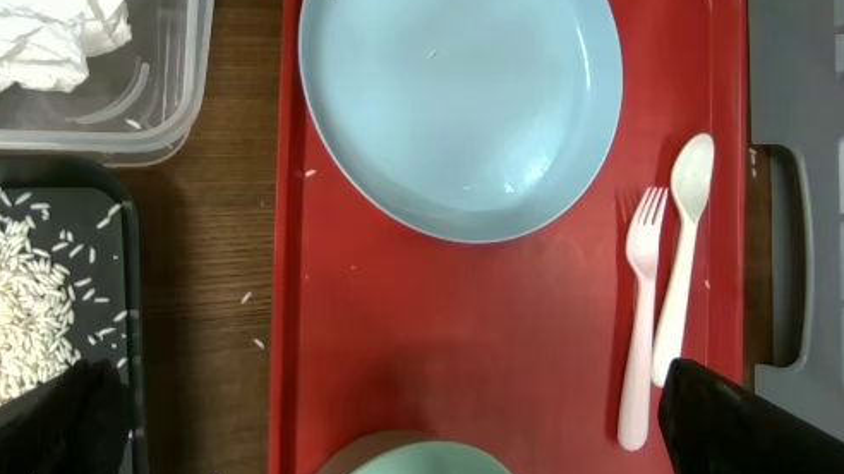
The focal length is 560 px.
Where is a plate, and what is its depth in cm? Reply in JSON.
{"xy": [460, 66], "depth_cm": 29.8}
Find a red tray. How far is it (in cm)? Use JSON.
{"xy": [450, 340], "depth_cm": 29.7}
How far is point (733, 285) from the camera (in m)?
0.361
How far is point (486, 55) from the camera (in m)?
0.304
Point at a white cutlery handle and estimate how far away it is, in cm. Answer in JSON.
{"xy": [675, 308], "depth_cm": 34.0}
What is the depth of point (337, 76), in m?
0.273
